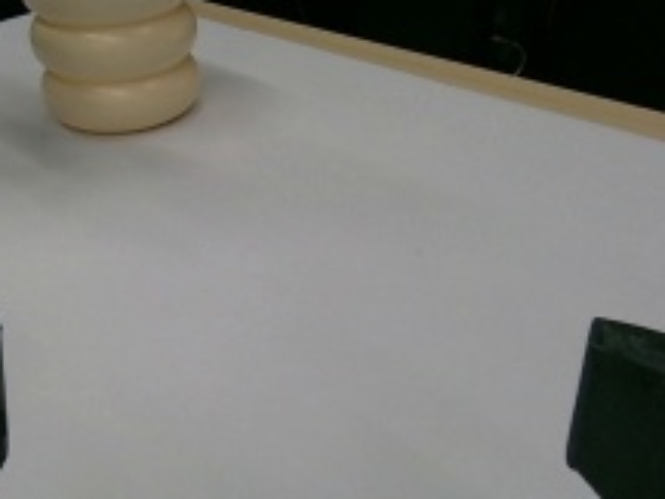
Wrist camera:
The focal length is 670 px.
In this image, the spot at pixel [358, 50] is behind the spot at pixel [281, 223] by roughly 28.1 centimeters.
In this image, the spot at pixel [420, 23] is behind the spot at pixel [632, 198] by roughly 136.0 centimeters.
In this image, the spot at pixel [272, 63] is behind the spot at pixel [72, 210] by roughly 17.9 centimeters.
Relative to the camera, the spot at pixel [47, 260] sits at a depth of 29.6 centimeters.
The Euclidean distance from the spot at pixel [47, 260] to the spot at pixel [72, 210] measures 4.4 centimeters.
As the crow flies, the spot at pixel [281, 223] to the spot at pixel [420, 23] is 150.8 centimeters.
